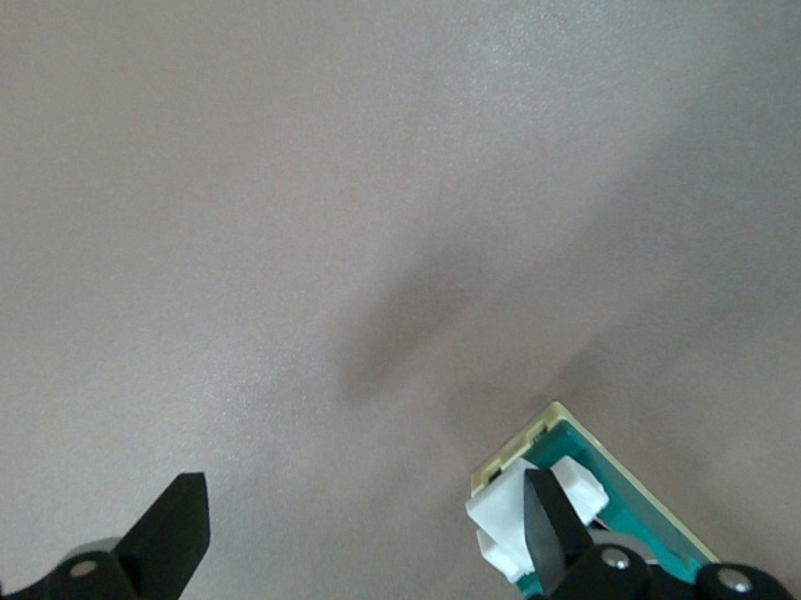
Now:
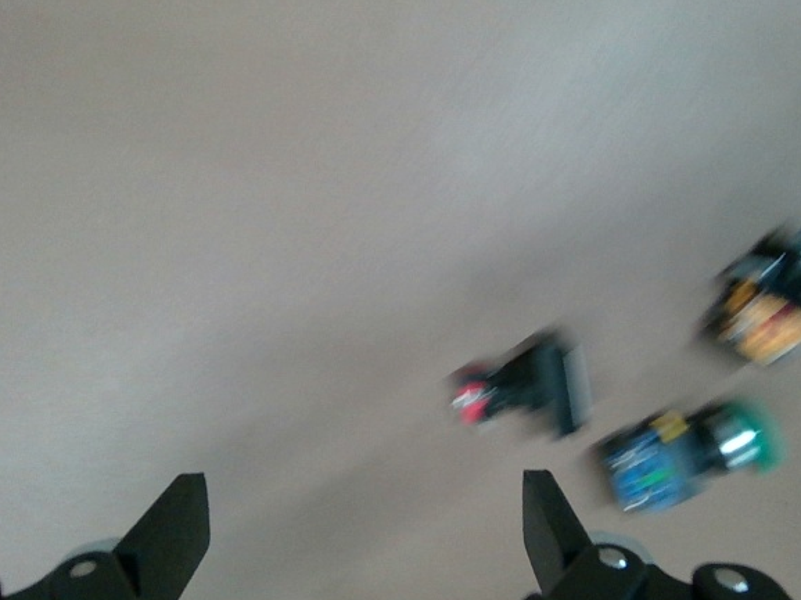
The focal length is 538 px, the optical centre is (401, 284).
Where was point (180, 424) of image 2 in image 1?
[128, 62]
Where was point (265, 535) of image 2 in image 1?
[294, 187]
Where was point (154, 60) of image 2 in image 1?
out of view
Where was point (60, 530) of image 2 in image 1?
[26, 278]
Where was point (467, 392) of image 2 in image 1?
out of view
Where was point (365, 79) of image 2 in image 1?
out of view
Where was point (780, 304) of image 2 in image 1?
out of view
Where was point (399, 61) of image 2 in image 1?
out of view
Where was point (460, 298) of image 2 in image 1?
out of view
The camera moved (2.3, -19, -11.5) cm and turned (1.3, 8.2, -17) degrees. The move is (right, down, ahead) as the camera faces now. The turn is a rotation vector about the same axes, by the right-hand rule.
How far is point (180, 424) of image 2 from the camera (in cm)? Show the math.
In image 1: (128, 62)
Lens distortion: small
Corrected for the turn = (128, 62) rotated by (-1.3, -8.2, 17) degrees = (112, -27)
Parallax in y = -27 − 424 = -451 px
Pixels from centre = -27 − 284 = -311 px
Depth = (focal length × move down − pixels from centre × move ahead) / parallax = (538 × (-19) − (-311) × (-11.5)) / (-451) = (-10222 − 3576.5) / (-451) = -13798.5 / (-451) = 30.6 cm
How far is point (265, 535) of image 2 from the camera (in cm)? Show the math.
In image 1: (294, 187)
Lens distortion: small
Corrected for the turn = (294, 187) rotated by (-1.3, -8.2, 17) degrees = (246, 157)
Parallax in y = 157 − 535 = -378 px
Pixels from centre = 157 − 284 = -127 px
Depth = (focal length × move down − pixels from centre × move ahead) / parallax = (538 × (-19) − (-127) × (-11.5)) / (-378) = (-10222 − 1460.5) / (-378) = -11682.5 / (-378) = 30.9 cm
